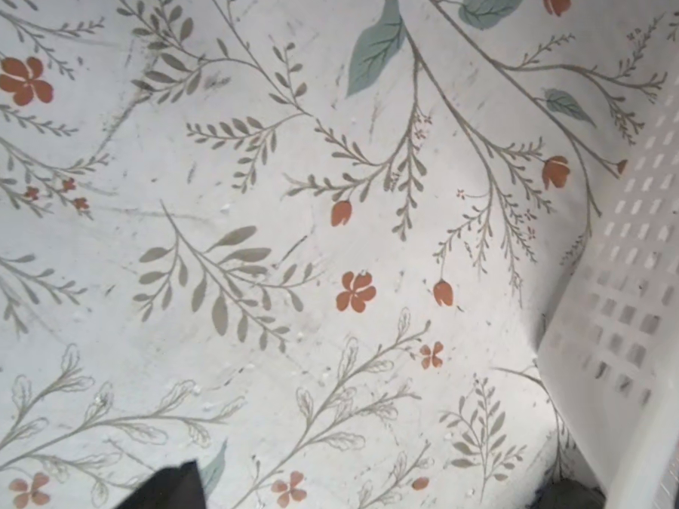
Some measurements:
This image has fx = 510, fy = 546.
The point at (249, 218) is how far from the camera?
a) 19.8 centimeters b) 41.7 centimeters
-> a
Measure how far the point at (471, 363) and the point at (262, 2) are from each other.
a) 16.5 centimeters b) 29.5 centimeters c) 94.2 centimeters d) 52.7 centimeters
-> a
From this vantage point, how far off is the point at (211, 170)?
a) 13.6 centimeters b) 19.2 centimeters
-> b
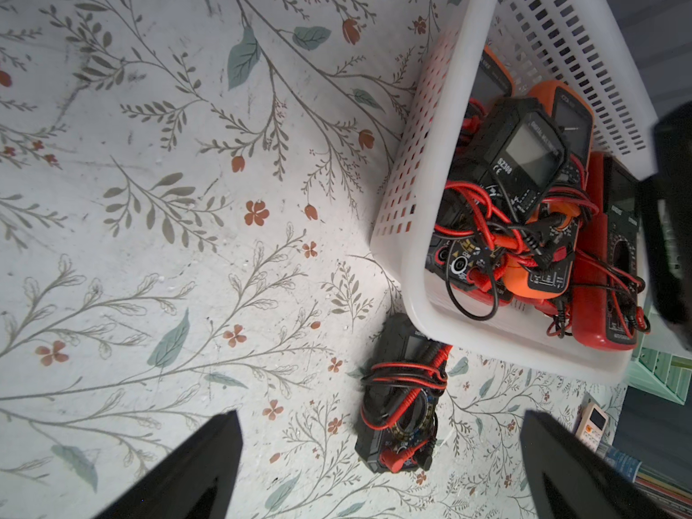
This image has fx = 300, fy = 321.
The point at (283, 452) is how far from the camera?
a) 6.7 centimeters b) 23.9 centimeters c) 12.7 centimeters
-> b
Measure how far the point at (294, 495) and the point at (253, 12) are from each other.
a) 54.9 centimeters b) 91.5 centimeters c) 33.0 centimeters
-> c
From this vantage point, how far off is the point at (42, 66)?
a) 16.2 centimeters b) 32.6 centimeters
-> a
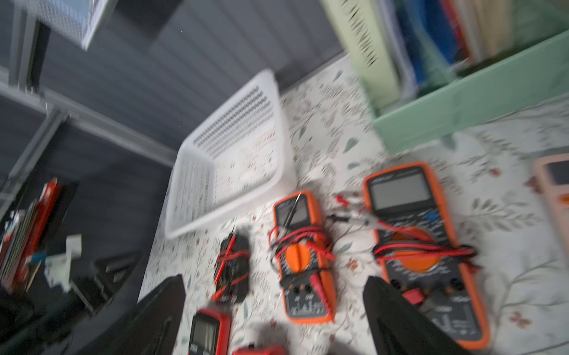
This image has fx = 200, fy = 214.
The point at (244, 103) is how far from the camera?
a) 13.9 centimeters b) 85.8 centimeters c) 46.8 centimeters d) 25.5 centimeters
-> c
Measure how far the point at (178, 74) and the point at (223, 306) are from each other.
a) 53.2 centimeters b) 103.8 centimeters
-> a
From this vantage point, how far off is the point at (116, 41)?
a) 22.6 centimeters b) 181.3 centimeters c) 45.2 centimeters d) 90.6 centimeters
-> c
